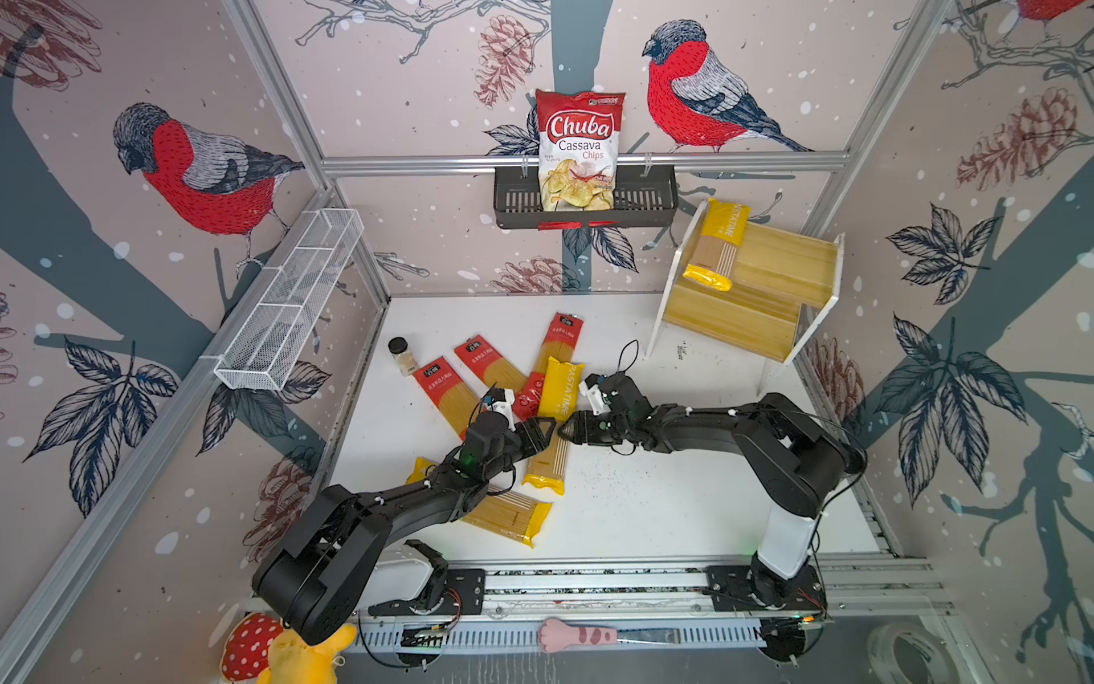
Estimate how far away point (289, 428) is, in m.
0.86
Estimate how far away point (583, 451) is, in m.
0.92
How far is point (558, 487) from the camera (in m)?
0.86
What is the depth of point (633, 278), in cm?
124.5
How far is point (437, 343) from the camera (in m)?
1.14
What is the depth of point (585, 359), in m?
1.08
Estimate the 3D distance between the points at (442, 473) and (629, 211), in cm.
77.7
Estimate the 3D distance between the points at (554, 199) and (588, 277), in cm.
38.9
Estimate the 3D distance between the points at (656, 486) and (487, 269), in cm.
74.7
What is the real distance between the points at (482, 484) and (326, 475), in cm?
49.4
